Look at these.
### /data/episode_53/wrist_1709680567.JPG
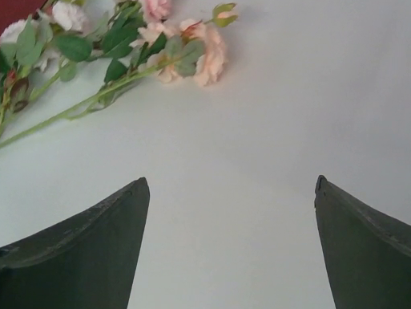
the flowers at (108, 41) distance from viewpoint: 46.5 cm
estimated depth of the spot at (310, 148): 35.8 cm
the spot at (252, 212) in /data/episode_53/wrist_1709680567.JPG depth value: 34.6 cm
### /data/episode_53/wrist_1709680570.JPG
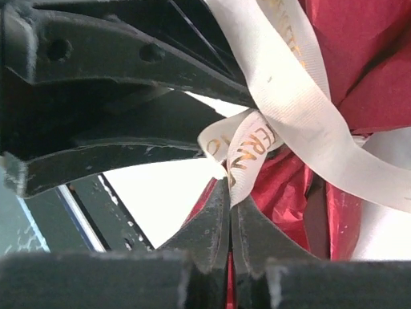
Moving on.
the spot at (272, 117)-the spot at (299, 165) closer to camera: the spot at (272, 117)
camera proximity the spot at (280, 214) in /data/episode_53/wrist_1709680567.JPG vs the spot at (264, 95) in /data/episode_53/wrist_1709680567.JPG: the spot at (280, 214) in /data/episode_53/wrist_1709680567.JPG
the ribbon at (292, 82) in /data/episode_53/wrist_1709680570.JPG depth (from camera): 13.5 cm
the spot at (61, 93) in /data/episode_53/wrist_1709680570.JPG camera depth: 13.6 cm
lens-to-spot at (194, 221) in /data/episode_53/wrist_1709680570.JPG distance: 10.0 cm
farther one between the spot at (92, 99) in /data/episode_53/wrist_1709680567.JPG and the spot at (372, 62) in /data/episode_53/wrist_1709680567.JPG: the spot at (92, 99) in /data/episode_53/wrist_1709680567.JPG
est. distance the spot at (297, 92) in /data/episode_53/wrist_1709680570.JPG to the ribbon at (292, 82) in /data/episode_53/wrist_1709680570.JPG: 0.4 cm
